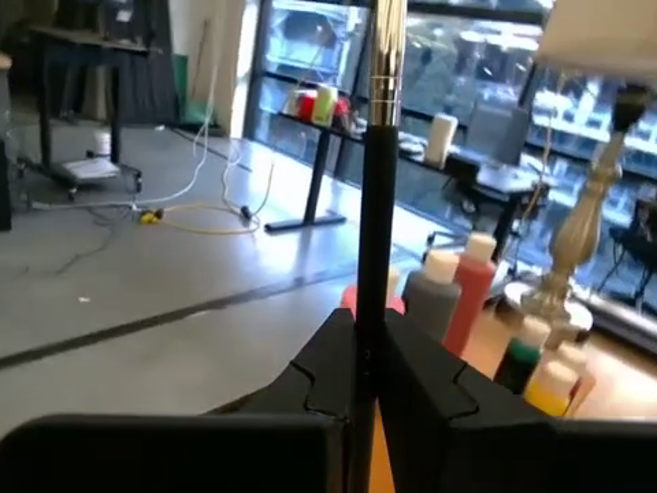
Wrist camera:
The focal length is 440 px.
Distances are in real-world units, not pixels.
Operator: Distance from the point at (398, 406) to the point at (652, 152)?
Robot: 359.1 cm
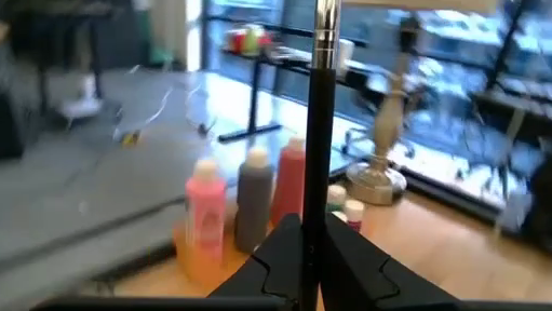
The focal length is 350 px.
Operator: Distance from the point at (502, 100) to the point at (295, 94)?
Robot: 330.5 cm
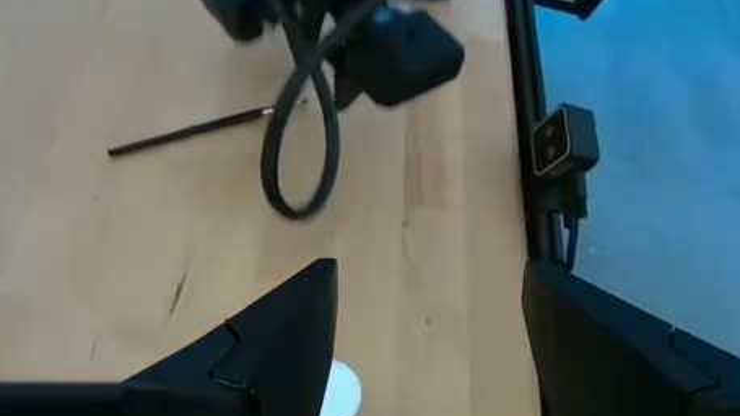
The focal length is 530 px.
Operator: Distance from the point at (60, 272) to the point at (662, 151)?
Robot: 171.9 cm
